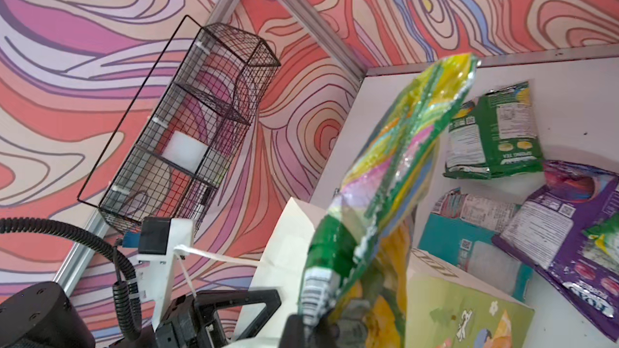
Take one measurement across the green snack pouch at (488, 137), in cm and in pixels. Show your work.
True span: about 13.1 cm
Edge pixels: (480, 97), (496, 176)
Span in pixels = sqrt((496 - 480)^2 + (176 - 97)^2) = 81 px
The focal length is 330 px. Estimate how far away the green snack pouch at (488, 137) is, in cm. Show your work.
Depth = focal length * true span / span in pixels = 330 * 13.1 / 81 = 53.4 cm
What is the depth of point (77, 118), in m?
0.546
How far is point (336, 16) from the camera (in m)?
0.771
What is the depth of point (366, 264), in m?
0.103
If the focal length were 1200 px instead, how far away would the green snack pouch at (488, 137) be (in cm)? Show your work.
Depth = focal length * true span / span in pixels = 1200 * 13.1 / 81 = 194.1 cm
